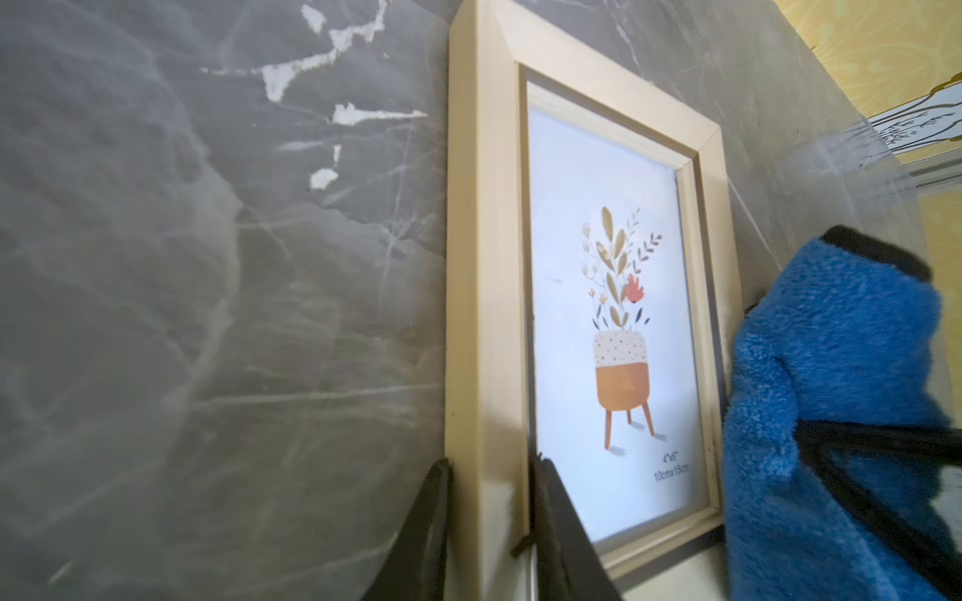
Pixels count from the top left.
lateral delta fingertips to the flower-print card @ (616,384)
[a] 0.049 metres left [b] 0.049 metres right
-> [b] 0.049 metres right
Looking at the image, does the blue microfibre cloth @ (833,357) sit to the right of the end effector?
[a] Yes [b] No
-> [a] Yes
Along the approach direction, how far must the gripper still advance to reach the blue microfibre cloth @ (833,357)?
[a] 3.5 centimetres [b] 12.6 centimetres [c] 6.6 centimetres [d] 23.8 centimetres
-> [a] 3.5 centimetres
